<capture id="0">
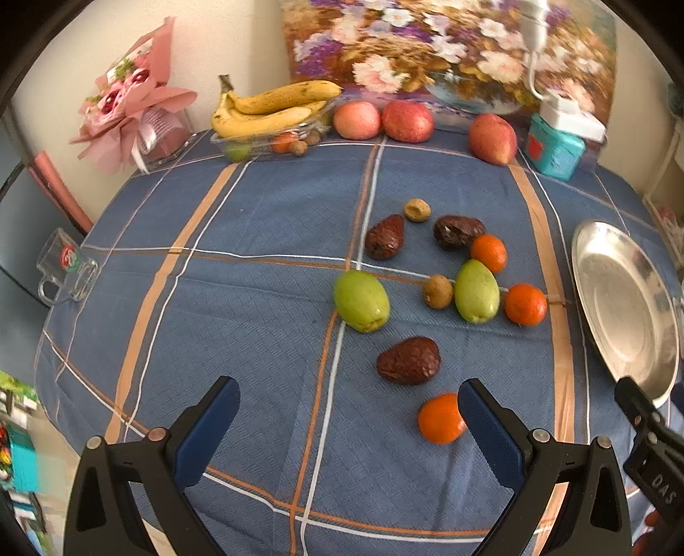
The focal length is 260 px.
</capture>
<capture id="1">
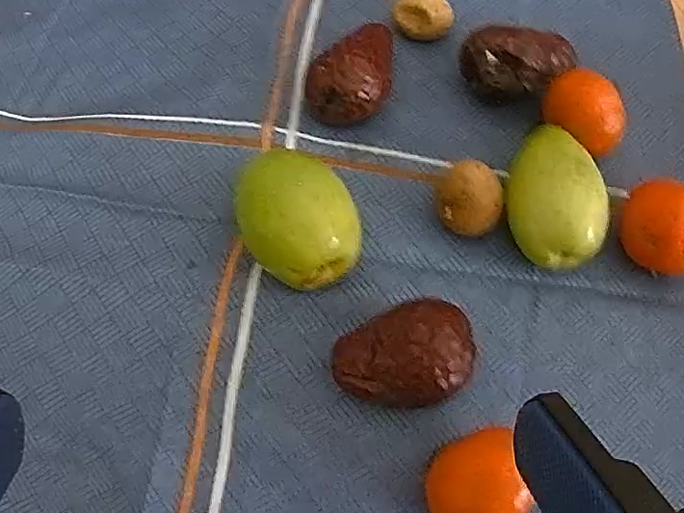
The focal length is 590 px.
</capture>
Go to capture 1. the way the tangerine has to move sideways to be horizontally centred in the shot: left.
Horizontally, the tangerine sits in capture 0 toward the right.
